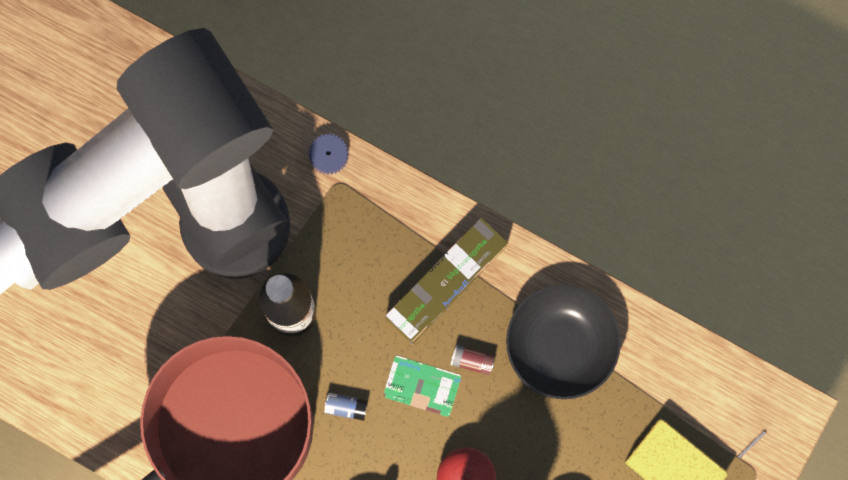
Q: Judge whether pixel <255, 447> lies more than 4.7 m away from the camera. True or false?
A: false
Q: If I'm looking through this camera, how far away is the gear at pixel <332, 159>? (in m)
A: 2.33 m
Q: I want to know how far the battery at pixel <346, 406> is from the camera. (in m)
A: 2.28 m
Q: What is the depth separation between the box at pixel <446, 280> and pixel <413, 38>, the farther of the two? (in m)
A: 0.85 m
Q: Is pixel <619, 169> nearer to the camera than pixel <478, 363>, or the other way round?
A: pixel <478, 363>
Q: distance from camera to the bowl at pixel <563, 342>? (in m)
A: 2.31 m
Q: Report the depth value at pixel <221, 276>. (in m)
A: 2.32 m
